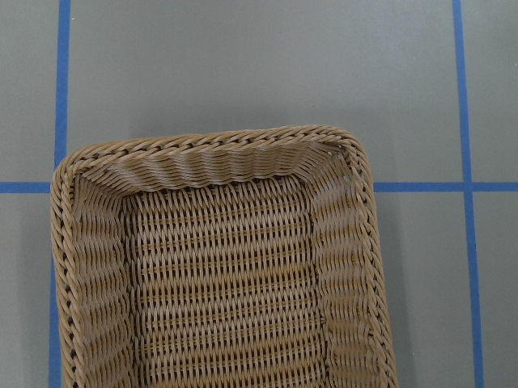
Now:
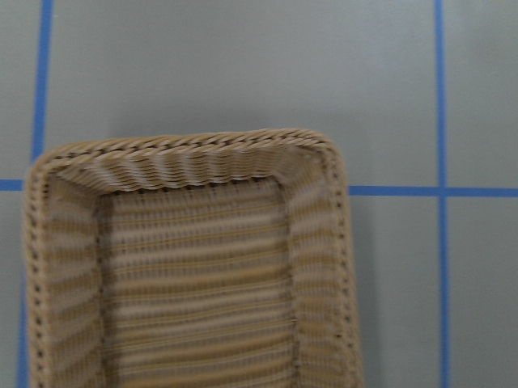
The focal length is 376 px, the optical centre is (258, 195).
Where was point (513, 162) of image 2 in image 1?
out of view
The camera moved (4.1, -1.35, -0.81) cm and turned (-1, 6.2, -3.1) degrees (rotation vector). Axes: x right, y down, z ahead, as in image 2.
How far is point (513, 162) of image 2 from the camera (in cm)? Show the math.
Same point in image 1: out of view, so can't triangulate
Depth by eye ≈ 47.0 cm
